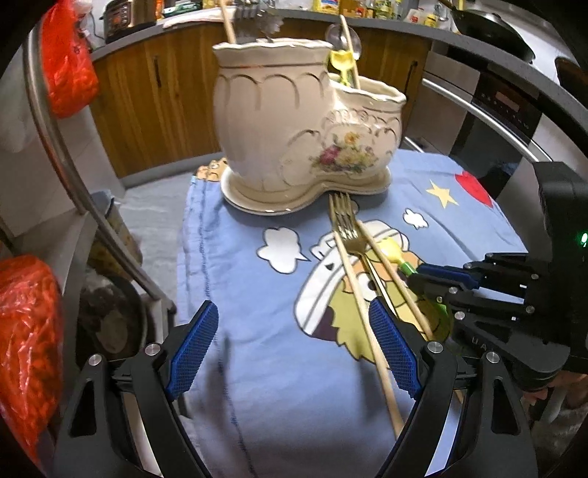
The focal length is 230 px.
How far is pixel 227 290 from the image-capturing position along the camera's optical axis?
163 millimetres

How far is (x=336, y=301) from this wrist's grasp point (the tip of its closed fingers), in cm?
4.9

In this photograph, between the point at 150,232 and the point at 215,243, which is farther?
the point at 150,232

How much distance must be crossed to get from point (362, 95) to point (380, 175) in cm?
10.2

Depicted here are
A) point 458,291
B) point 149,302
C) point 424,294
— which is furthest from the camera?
point 149,302

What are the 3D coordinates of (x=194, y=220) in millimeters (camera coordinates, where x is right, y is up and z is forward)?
(-92, 21, 194)

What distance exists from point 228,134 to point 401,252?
17.9 cm

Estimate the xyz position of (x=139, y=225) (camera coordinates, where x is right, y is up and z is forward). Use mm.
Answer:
(-692, 77, 839)

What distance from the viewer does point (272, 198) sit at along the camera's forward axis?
0.192m

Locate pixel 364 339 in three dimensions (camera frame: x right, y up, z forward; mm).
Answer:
(51, -69, 148)

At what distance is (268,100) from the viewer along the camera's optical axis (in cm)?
11.8

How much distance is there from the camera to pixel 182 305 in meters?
0.157

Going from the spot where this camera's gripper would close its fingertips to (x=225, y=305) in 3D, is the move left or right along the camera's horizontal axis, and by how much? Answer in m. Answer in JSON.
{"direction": "left", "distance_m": 0.050}

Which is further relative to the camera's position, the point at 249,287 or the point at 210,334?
the point at 249,287

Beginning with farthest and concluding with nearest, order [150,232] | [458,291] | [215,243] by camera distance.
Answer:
[150,232] → [215,243] → [458,291]

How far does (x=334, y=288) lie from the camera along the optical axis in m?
0.173

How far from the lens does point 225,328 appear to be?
14.5 cm

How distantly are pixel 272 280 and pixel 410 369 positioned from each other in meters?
0.125

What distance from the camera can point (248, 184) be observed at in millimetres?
183

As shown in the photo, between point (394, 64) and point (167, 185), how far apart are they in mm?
1139

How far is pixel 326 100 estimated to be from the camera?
13.6 cm

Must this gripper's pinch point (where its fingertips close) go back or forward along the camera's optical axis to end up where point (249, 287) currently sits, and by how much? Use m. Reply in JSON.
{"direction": "forward", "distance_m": 0.038}

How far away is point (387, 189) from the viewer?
0.251m

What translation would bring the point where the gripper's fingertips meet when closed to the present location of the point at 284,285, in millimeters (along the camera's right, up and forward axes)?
(-7, 2, 42)

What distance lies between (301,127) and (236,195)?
91mm

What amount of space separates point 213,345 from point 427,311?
0.558ft
